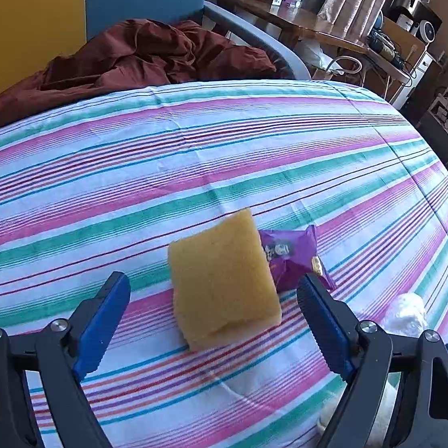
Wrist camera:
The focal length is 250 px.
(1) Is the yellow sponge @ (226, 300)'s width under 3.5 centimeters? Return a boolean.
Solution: false
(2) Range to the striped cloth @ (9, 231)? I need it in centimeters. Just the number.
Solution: 14.6
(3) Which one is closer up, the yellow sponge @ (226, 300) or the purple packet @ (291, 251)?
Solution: yellow sponge
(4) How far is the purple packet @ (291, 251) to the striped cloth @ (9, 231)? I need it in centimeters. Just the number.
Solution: 21.4
